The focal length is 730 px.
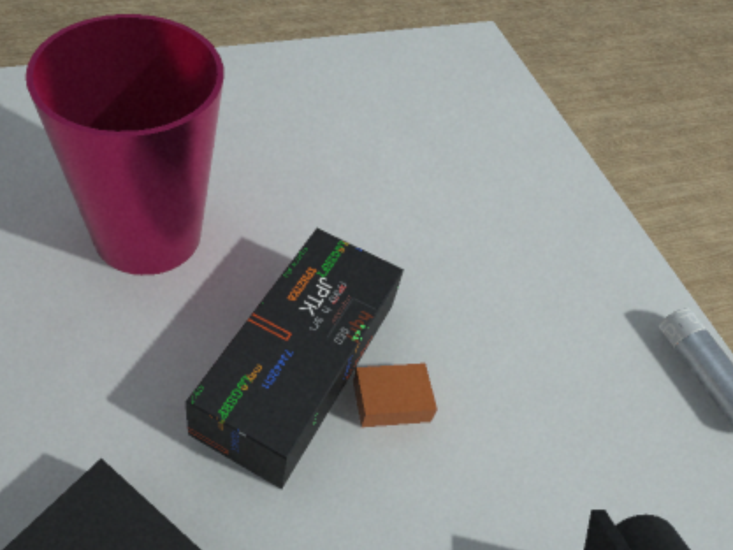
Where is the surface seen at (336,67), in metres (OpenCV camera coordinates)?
(-0.021, -0.146, 0.510)

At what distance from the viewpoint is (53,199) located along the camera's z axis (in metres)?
0.400

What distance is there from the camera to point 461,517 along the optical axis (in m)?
0.328

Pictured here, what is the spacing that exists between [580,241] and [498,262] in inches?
2.23

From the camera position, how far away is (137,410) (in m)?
0.333

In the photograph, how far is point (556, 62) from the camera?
6.669ft

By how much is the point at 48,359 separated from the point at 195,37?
169 mm

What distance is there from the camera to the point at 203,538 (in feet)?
0.995

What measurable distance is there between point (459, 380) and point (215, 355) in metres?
0.123

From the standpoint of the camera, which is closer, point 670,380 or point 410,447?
point 410,447

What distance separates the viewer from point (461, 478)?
339 millimetres

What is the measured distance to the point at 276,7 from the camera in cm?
200.6

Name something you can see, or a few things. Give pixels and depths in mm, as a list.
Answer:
- box (292, 357): 324 mm
- battery (716, 371): 379 mm
- cup (137, 171): 305 mm
- block (394, 394): 345 mm

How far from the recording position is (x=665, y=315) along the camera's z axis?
0.418m

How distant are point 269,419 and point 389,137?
0.232 metres

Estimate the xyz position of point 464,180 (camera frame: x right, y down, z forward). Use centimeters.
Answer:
(6.1, -5.9, 46.0)
